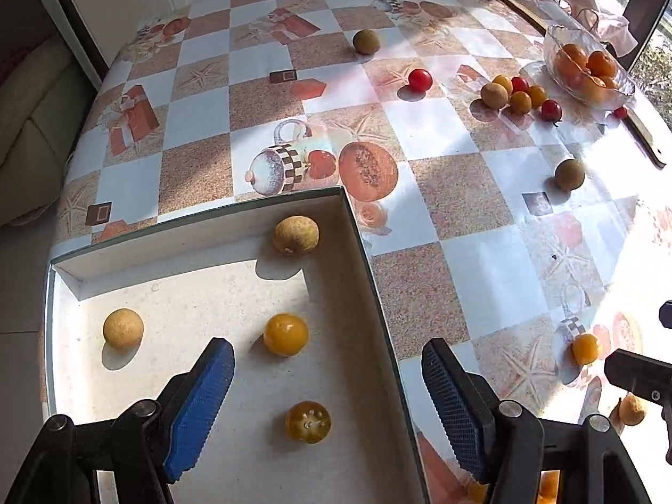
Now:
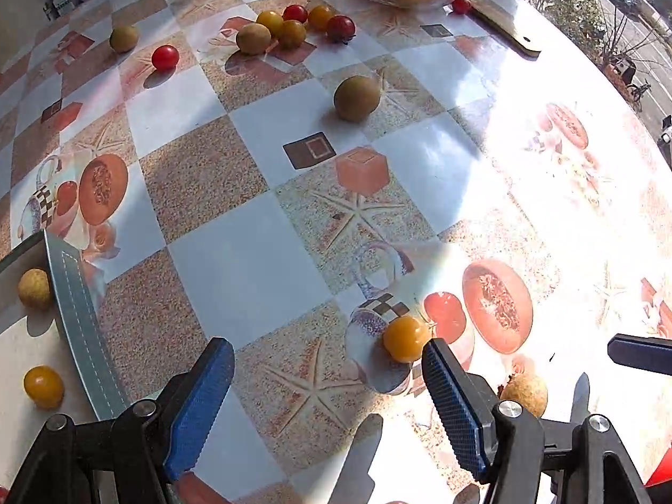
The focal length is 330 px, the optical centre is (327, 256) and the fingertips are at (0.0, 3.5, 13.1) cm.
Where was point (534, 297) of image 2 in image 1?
[645, 344]
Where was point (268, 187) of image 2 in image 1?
[514, 221]
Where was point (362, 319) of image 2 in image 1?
[562, 331]
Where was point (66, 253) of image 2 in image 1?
[354, 217]
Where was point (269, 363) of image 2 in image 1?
[506, 348]
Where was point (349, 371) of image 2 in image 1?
[550, 364]
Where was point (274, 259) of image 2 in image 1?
[517, 275]
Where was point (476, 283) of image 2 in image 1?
[618, 324]
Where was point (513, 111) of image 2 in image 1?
[647, 209]
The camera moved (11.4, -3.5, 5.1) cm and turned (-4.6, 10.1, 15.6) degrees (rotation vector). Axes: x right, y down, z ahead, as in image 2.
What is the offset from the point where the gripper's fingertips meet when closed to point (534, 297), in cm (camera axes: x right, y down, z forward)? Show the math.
In image 1: (645, 344)
Lens distortion: too large to triangulate
Depth by eye ≈ 15.8 cm
Right of the camera ≈ 11.7 cm
Down from the camera ≈ 2.3 cm
Offset = (right, down, depth) - fingertips = (11.7, 2.3, 15.8) - (0.0, 3.5, 13.1) = (11.7, -1.2, 2.7) cm
Is that point where the fingertips would close? no
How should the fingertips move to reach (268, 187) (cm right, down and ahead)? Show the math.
In image 1: (514, 221)
Lens distortion: too large to triangulate
Depth by eye ≈ 17.3 cm
Right of the camera = (x - centre x) · depth / focal length = (268 - 327) · 17.3 / 330 = -3.1 cm
Down from the camera = (y - centre y) · depth / focal length = (187 - 256) · 17.3 / 330 = -3.6 cm
Offset = (right, down, depth) - fingertips = (-3.1, -3.6, 17.3) - (0.0, 3.5, 13.1) = (-3.1, -7.1, 4.2) cm
Is that point where the fingertips would close? no
